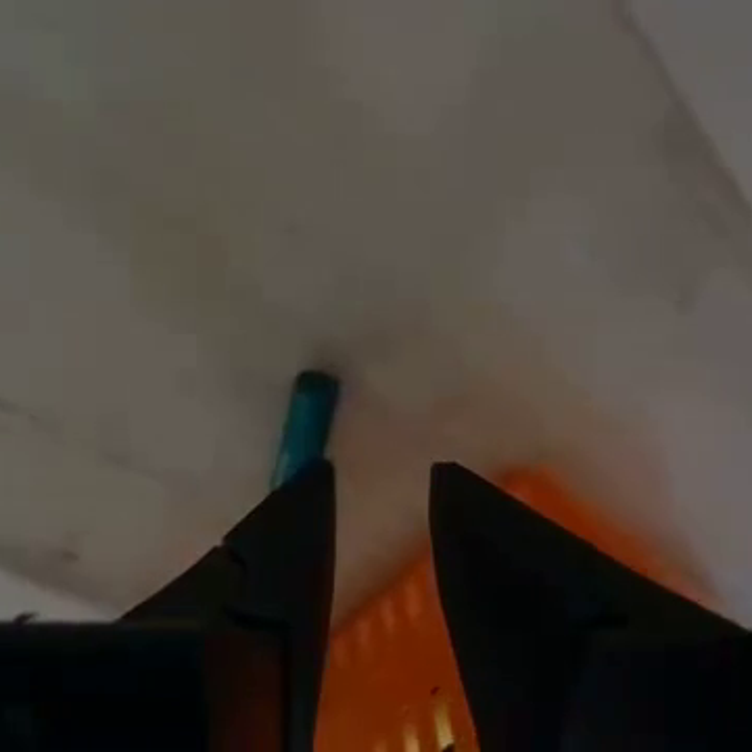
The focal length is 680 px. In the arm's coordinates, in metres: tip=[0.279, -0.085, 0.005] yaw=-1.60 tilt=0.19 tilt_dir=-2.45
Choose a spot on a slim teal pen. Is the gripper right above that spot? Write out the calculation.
Slim teal pen: pixel (303, 418)
Where the gripper would land: (375, 432)
Offset right in the picture ≈ -0.014 m
Offset up in the picture ≈ 0.007 m
Picture right, in the arm's axes = (cos(yaw), sin(yaw)) = (cos(-1.60), sin(-1.60)) = (-0.029, -1.000)
Picture up, in the arm's axes = (-sin(yaw), cos(yaw)) = (1.000, -0.029)
Move = offset right * picture right + offset up * picture up = -0.014 * (-0.029, -1.000) + 0.007 * (1.000, -0.029) = (0.007, 0.014) m
Target = tip + move = (0.279, -0.085) + (0.007, 0.014) = (0.286, -0.071) m
Distance to move = sqrt(0.007^2 + 0.014^2) = 0.016 m
Lined up (within 0.02 m)? 0.016 < 0.02, so yes
